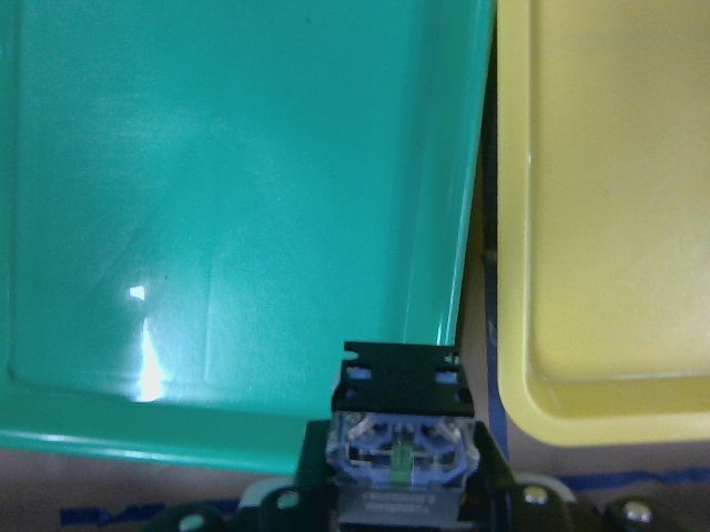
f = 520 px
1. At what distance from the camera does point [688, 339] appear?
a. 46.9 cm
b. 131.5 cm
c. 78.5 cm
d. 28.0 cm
d. 28.0 cm
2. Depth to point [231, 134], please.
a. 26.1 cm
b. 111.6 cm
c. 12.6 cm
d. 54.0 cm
a. 26.1 cm
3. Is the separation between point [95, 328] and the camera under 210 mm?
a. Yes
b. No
b. No
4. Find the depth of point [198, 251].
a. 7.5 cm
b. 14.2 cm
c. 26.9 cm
c. 26.9 cm
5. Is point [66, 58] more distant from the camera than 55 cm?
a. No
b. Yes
a. No
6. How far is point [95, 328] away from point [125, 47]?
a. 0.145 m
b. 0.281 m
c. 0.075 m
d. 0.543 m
a. 0.145 m
